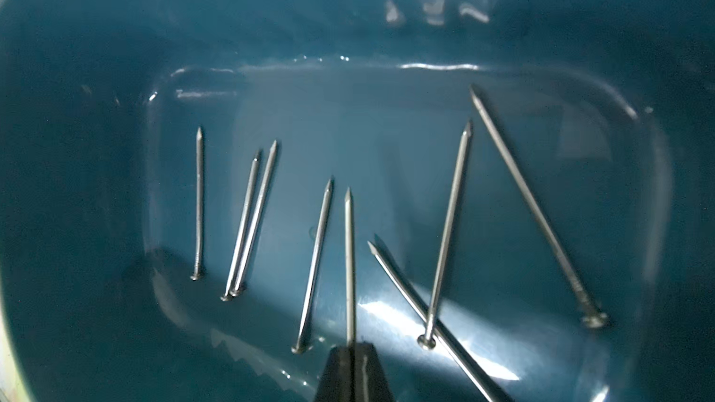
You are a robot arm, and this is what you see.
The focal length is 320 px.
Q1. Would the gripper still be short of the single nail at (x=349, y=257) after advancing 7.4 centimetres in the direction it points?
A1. no

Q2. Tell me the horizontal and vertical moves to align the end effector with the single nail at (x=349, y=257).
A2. left: 0.1 centimetres; up: 0.6 centimetres

